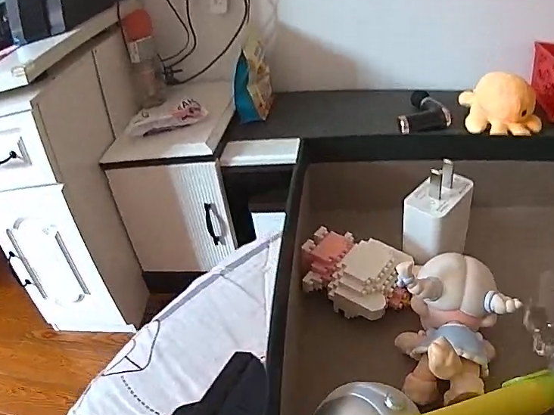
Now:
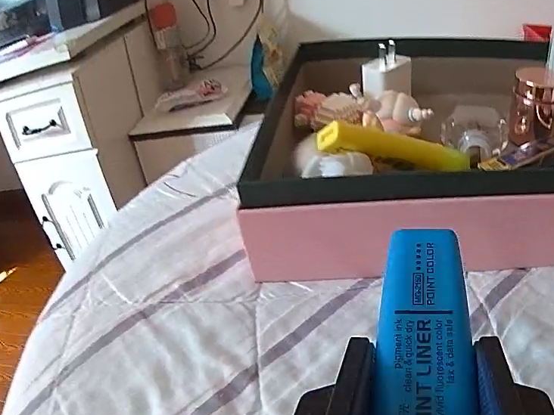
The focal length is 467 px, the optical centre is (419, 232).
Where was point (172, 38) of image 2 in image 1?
[147, 49]
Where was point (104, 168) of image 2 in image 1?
[72, 205]
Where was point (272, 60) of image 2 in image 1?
[258, 78]
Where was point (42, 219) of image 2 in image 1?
[9, 254]
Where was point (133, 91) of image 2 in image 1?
[103, 111]
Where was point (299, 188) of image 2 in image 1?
out of view
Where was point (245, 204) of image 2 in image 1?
out of view
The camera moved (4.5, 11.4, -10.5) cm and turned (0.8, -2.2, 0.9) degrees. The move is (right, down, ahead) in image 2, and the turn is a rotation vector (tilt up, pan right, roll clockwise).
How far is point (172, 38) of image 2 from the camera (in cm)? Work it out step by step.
Match in image 1: (147, 49)
Lens distortion: too large to triangulate
Estimated depth: about 112.3 cm
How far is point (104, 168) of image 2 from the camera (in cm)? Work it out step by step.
Match in image 1: (72, 205)
Lens distortion: too large to triangulate
Estimated depth: about 90.3 cm
